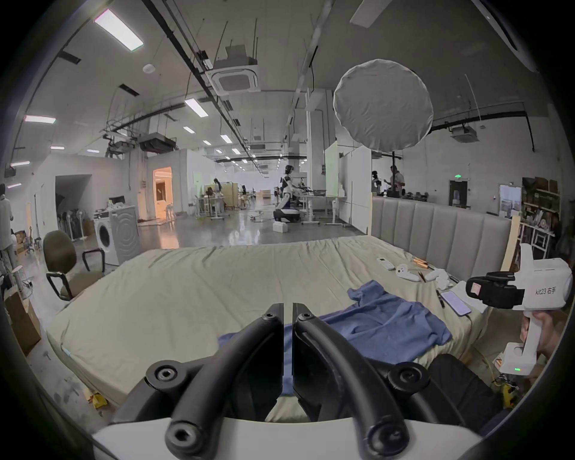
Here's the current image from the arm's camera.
does point column 199, row 192 exceed 10 metres in distance from the camera
=> No.
Tell me how far into the scene point column 227, row 218 sits, measured from the camera.
=> The depth is 5.65 metres.
depth of point column 348, row 160 relative to point column 401, row 273, how much more
=> The gap is 2.98 metres.
point column 191, row 164 vs point column 303, row 221, which is further away
=> That's point column 191, row 164.
Range to point column 144, row 159?
=> Its depth is about 5.33 metres.
